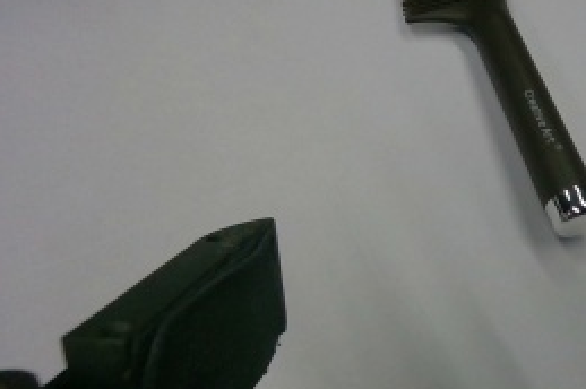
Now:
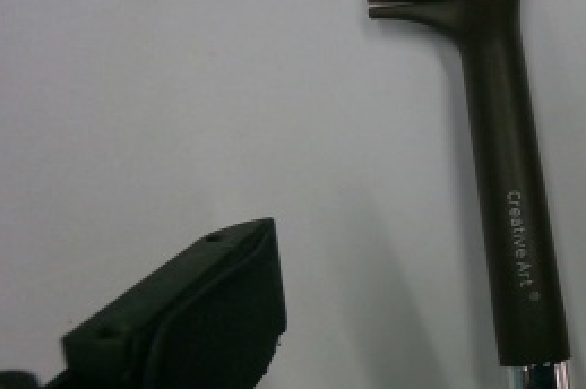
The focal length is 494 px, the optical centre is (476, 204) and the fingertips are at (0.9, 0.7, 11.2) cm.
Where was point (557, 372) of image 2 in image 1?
[585, 194]
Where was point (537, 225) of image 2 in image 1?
[549, 108]
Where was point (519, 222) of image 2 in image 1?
[536, 107]
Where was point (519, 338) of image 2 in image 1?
[551, 177]
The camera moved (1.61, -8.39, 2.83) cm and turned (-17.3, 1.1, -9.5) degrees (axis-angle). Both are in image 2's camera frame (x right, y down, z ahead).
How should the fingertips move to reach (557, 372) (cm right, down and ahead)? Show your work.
In image 1: (585, 194)
Lens distortion: small
Without the rotation = (585, 194) rotated by (17.3, -1.1, 9.5) degrees = (593, 59)
Shift in y = 59 − 372 = -313 px
Pixels from centre = 59 − 204 = -145 px
Depth = (focal length × move down − pixels from centre × move ahead) / shift = (494 × (-8.39) − (-145) × 2.83) / (-313) = (-4144.66 − (-410.35)) / (-313) = -3734.31 / (-313) = 11.9 cm
Right of the camera = (x − centre x) × depth / focal length = (557 − 476) × 11.9 / 494 = 2.0 cm
Down from the camera = (y − centre y) × depth / focal length = (372 − 204) × 11.9 / 494 = 4.0 cm
Offset = (right, down, depth) − fingertips = (2.0, 4.0, 11.9) − (0.9, 0.7, 11.2) = (1.1, 3.3, 0.7) cm
Between the fingers? no
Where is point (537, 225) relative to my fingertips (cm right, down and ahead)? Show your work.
In image 1: (549, 108)
Lens distortion: small
Without the rotation = (549, 108) rotated by (17.3, -1.1, 9.5) degrees = (576, -46)
Shift in y = -46 − 225 = -271 px
Pixels from centre = -46 − 204 = -250 px
Depth = (focal length × move down − pixels from centre × move ahead) / shift = (494 × (-8.39) − (-250) × 2.83) / (-271) = (-4144.66 − (-707.5)) / (-271) = -3437.16 / (-271) = 12.7 cm
Right of the camera = (x − centre x) × depth / focal length = (537 − 476) × 12.7 / 494 = 1.6 cm
Down from the camera = (y − centre y) × depth / focal length = (225 − 204) × 12.7 / 494 = 0.5 cm
Offset = (right, down, depth) − fingertips = (1.6, 0.5, 12.7) − (0.9, 0.7, 11.2) = (0.7, -0.2, 1.5) cm
Between the fingers? maybe
